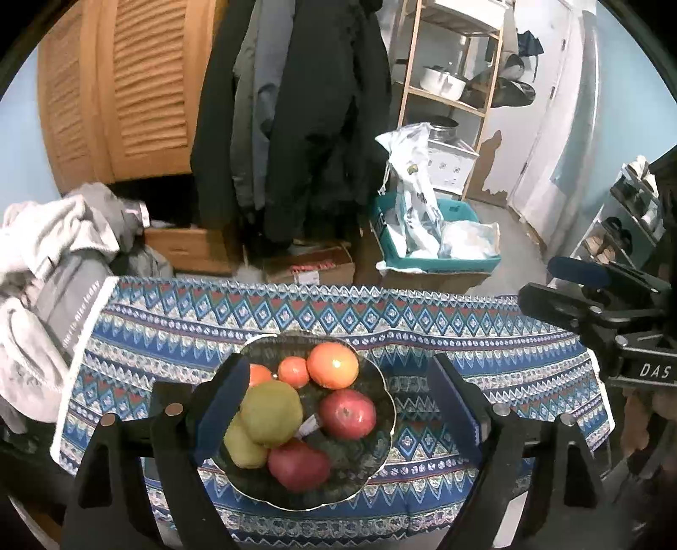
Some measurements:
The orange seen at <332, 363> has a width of 6.5cm.
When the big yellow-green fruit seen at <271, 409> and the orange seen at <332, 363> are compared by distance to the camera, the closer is the big yellow-green fruit.
